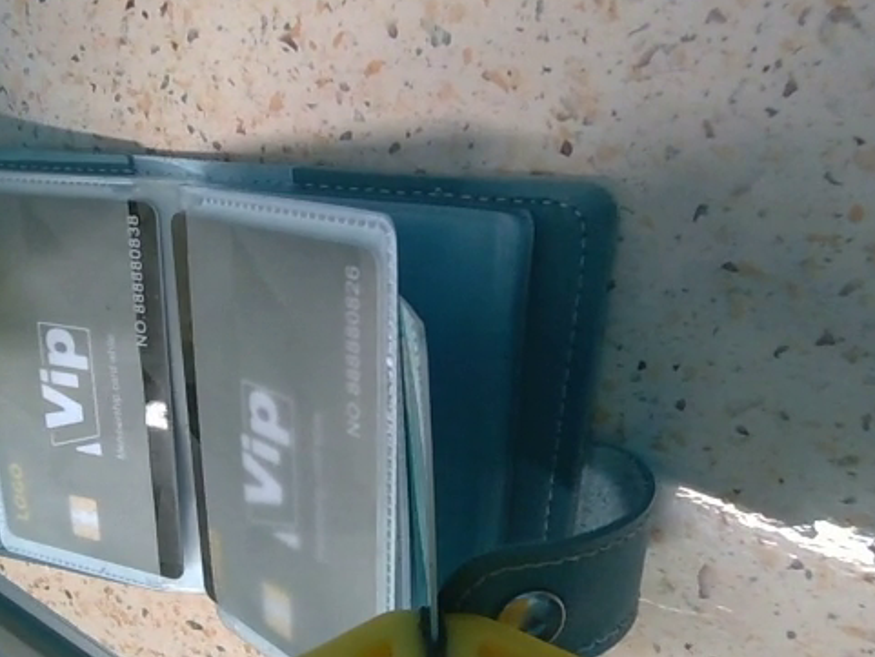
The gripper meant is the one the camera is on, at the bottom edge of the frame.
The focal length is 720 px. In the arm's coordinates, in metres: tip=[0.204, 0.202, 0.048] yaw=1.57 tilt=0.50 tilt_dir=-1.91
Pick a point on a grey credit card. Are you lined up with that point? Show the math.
Grey credit card: at (64, 290)
Where the gripper would land: (528, 536)
Gap right in the picture ≈ -0.104 m
Gap up in the picture ≈ 0.037 m
Picture right, in the arm's axes = (cos(yaw), sin(yaw)) = (cos(1.57), sin(1.57)) = (0.001, 1.000)
Picture up, in the arm's axes = (-sin(yaw), cos(yaw)) = (-1.000, 0.001)
Move = gap right * picture right + gap up * picture up = -0.104 * (0.001, 1.000) + 0.037 * (-1.000, 0.001) = (-0.037, -0.104) m
Target = tip + move = (0.204, 0.202) + (-0.037, -0.104) = (0.167, 0.098) m
Length of the move = sqrt((-0.037)^2 + (-0.104)^2) = 0.110 m
Lined up (within 0.02 m)? 0.110 >= 0.02, so no
